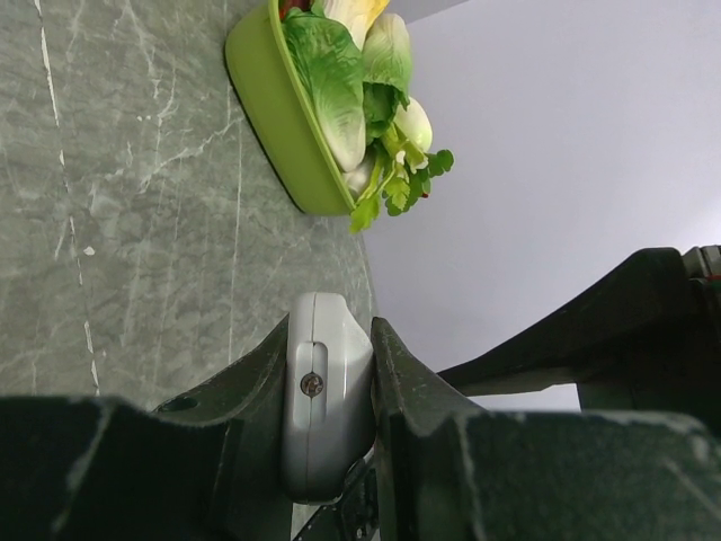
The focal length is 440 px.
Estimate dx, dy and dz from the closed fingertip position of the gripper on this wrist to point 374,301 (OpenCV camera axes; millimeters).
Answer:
(34, 33, 650)

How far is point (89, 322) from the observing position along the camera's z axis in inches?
9.83

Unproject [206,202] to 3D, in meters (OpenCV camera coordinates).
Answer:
(-0.133, -0.062, 0.384)

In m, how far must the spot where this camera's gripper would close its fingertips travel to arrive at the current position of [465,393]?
0.069

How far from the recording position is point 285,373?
0.099m

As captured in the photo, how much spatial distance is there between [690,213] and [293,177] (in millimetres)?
631

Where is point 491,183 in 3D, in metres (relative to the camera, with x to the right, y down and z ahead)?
(0.238, -0.162, 0.789)

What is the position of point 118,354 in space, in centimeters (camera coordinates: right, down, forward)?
(-14.5, 4.9, 26.4)

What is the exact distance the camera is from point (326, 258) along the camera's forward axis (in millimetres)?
620

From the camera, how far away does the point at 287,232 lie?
52.2 centimetres

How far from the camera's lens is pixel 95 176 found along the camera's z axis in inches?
10.89

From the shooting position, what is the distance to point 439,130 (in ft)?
2.689

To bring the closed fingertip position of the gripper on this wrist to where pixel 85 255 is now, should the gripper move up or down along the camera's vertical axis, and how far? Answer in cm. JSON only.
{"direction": "up", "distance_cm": 2.8}

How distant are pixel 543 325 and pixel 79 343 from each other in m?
0.237

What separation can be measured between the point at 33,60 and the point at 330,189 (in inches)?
11.75

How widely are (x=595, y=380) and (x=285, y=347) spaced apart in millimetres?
131

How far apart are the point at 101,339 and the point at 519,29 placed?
2.716 feet

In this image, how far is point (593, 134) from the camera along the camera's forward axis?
738 millimetres

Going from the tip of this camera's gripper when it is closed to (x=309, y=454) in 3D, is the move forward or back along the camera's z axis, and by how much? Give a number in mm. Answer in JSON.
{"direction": "back", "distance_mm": 53}

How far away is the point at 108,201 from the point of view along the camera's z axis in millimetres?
282

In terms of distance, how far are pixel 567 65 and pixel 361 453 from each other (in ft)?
2.764

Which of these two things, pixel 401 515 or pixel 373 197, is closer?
pixel 401 515

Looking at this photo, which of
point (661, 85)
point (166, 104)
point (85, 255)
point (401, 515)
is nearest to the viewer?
point (401, 515)

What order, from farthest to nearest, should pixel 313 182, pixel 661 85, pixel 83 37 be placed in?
pixel 661 85 > pixel 313 182 > pixel 83 37

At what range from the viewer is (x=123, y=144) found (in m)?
0.305

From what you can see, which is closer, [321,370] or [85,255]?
[321,370]

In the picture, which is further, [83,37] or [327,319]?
[83,37]
